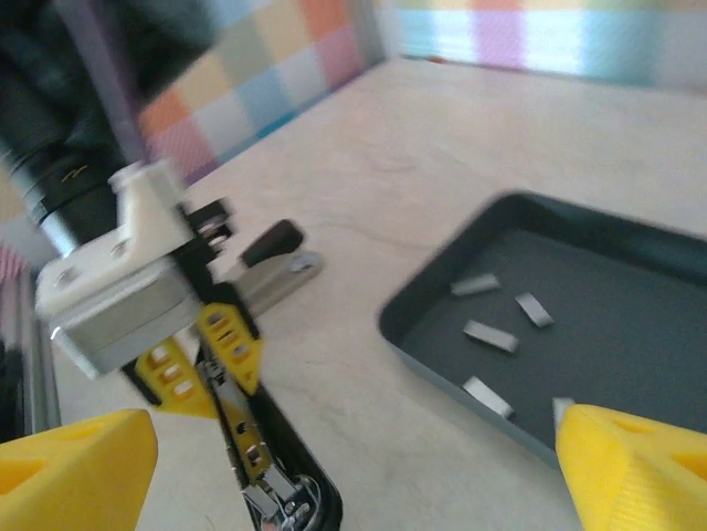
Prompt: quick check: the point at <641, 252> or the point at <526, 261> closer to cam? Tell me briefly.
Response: That would be the point at <641, 252>.

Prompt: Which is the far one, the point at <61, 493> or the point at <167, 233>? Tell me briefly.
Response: Farther: the point at <167, 233>

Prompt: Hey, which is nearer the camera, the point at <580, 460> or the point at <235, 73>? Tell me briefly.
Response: Pretty sure it's the point at <580, 460>.

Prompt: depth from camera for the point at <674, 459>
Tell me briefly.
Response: The camera is 67 mm from the point at <674, 459>.

